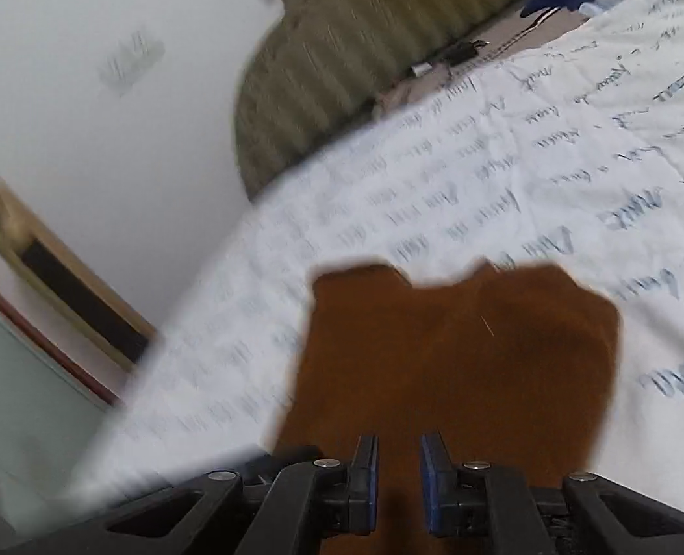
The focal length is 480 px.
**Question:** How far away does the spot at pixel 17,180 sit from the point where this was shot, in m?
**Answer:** 1.107 m

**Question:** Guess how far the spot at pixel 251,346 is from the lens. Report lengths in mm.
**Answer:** 448 mm

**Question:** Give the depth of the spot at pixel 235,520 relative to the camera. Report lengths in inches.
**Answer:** 3.2 in

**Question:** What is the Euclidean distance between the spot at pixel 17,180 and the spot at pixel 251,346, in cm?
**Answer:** 110.8 cm

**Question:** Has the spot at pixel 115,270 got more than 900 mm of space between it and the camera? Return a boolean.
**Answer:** True

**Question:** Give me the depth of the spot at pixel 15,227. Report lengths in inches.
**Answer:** 37.2 in

